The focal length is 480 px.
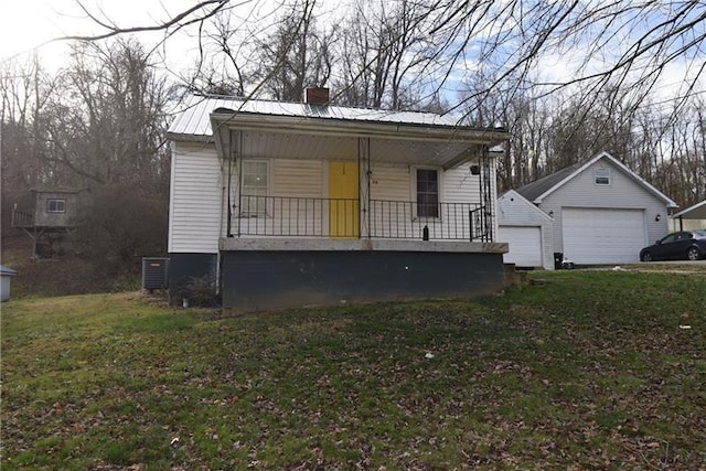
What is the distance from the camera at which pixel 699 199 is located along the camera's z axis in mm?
28234

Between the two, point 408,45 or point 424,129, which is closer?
point 408,45

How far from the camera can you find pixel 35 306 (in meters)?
12.2

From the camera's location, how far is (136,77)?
5164 millimetres

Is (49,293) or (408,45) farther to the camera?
(49,293)

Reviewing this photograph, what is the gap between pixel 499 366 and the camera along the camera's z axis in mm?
5734

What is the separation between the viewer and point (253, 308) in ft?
28.3

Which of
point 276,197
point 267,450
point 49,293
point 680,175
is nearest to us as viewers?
point 267,450

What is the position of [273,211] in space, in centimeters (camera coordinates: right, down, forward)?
(-177, -54, 1067)

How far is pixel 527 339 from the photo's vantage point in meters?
6.71

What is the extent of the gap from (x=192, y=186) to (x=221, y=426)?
7.19 meters

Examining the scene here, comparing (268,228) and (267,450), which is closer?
(267,450)

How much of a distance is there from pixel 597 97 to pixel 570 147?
3.50 ft

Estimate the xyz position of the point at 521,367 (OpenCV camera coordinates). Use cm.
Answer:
(198, 156, 566)

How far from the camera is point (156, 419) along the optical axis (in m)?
4.59

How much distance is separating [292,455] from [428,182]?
8.47 meters

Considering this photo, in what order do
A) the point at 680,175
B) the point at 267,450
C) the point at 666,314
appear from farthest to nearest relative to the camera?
the point at 680,175 > the point at 666,314 > the point at 267,450

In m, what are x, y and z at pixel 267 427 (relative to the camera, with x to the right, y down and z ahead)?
(-0.79, 1.76, 4.43)

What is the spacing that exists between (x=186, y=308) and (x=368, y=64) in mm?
7378

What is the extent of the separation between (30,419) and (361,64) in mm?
7060

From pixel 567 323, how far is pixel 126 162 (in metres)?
23.8

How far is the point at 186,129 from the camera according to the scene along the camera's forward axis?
10688mm

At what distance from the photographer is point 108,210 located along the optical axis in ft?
63.7
